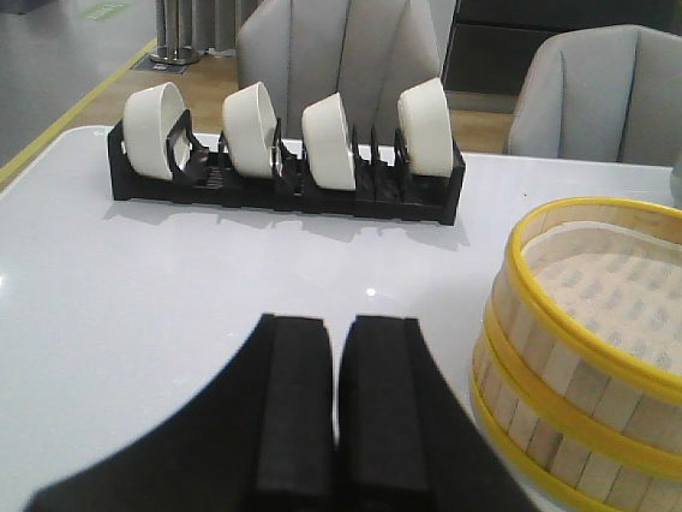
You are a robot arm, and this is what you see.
Prompt: The spot at pixel (533, 506) — depth?
Response: It's roughly 7 centimetres from the lens.

Prompt: The spot at pixel (115, 435) — depth?
Response: It's roughly 41 centimetres from the lens.

Prompt: The spot at pixel (103, 207) — depth?
Response: It's roughly 67 centimetres from the lens.

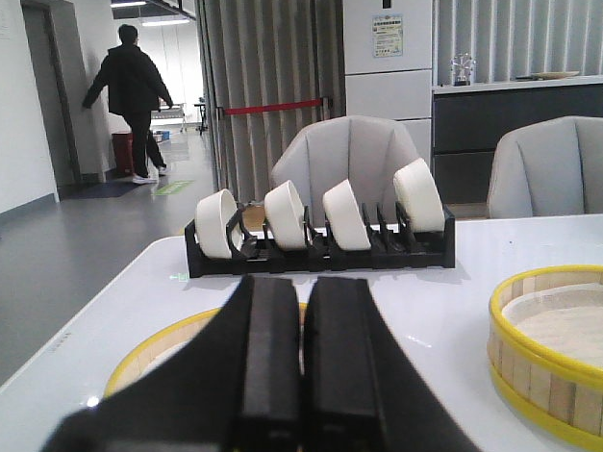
Prompt: The spot at pixel (376, 238) — depth?
Response: It's roughly 78 centimetres from the lens.

Prompt: The spot at pixel (363, 380) — depth?
Response: It's roughly 8 centimetres from the lens.

Prompt: The spot at pixel (370, 322) — depth?
Response: It's roughly 10 centimetres from the lens.

